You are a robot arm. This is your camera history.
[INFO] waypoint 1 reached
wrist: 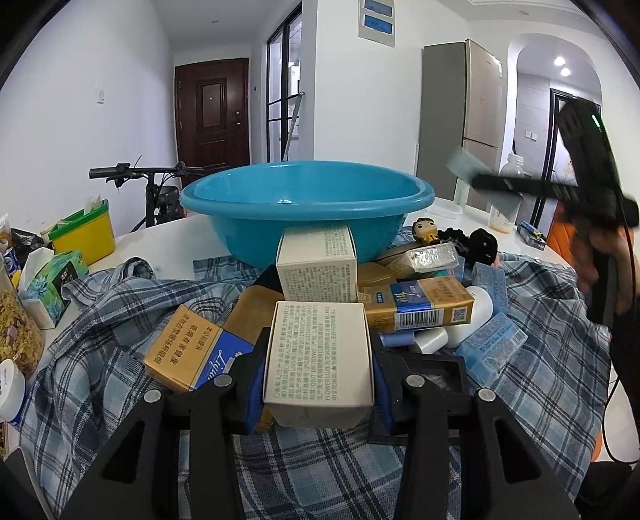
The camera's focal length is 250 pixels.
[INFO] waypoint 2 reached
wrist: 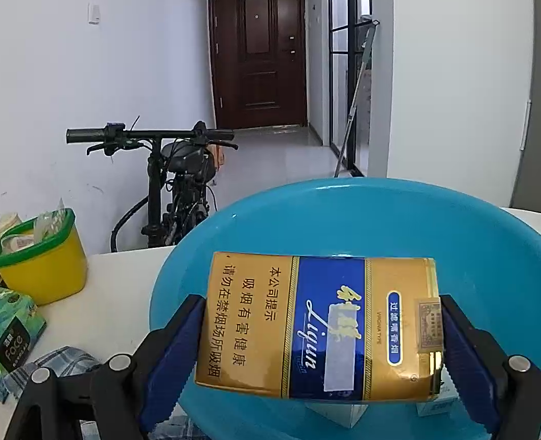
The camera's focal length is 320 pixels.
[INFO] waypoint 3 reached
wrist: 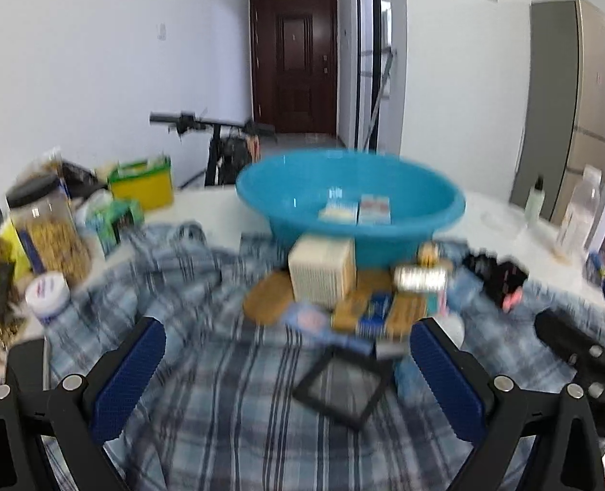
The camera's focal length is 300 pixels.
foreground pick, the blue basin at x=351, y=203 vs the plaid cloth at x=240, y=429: plaid cloth
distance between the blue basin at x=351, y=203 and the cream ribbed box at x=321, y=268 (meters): 0.30
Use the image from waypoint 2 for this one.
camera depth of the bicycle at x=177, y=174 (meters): 1.25
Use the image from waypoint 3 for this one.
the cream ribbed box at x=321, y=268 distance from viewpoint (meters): 0.29
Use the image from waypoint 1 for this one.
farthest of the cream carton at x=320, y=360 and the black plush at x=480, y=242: black plush
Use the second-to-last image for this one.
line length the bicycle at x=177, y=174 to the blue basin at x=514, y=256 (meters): 1.21
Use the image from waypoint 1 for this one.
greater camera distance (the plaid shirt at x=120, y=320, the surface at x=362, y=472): plaid shirt at x=120, y=320
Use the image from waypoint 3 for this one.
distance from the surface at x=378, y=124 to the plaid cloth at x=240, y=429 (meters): 2.74
